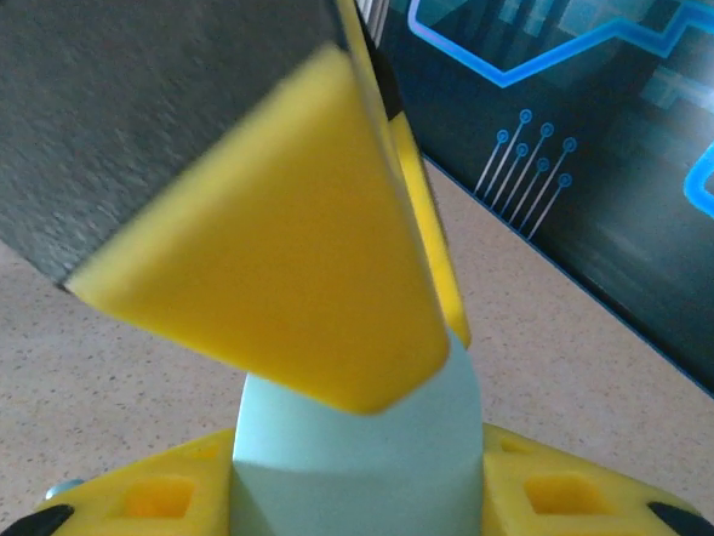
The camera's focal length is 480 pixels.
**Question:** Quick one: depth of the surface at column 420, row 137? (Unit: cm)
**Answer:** 79.4

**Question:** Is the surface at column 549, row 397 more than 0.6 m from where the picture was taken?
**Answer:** no

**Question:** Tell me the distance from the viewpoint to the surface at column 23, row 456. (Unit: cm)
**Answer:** 30.4

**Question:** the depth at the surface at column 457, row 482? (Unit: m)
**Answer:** 0.071

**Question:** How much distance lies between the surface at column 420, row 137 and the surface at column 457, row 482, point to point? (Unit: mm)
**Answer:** 770

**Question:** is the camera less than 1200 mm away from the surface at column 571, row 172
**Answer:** yes

